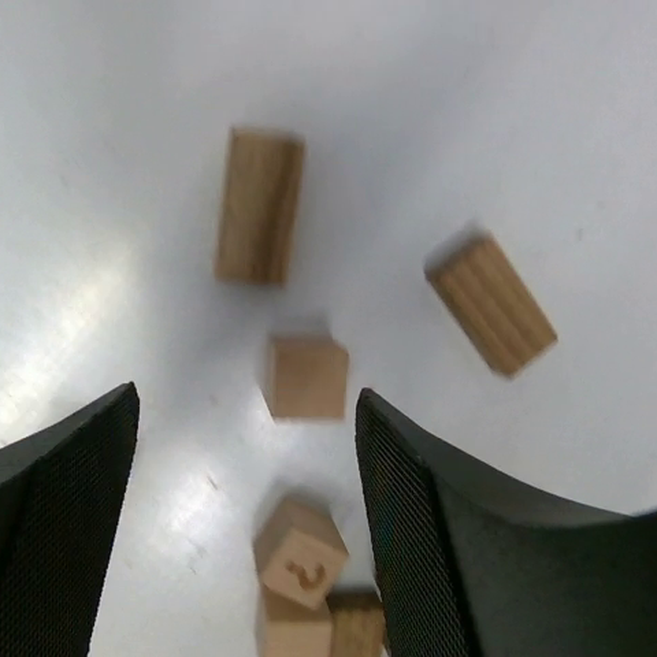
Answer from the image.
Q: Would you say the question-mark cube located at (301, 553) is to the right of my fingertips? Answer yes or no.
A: Yes.
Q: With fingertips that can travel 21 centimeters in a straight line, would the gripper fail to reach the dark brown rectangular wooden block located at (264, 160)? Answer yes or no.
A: No.
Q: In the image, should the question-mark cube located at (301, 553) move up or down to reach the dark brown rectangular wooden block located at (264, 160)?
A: Up.
